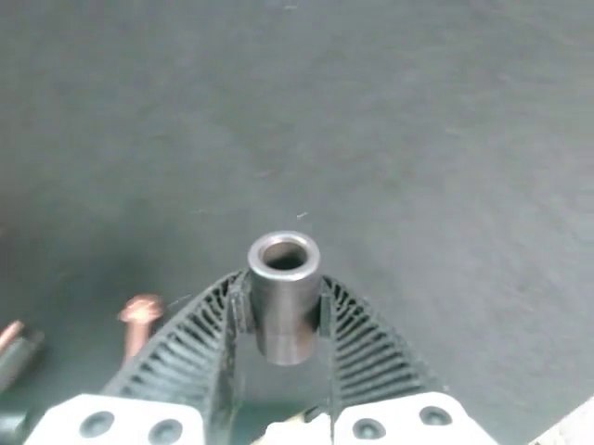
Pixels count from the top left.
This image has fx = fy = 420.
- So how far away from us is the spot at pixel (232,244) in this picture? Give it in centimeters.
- 26 centimeters
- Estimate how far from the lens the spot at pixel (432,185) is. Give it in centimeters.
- 25 centimeters
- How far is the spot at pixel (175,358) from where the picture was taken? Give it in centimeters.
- 9 centimeters
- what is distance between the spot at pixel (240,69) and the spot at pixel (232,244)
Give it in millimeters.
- 107 millimeters
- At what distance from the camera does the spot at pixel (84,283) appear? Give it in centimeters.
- 26 centimeters
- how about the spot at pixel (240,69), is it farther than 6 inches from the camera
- Yes
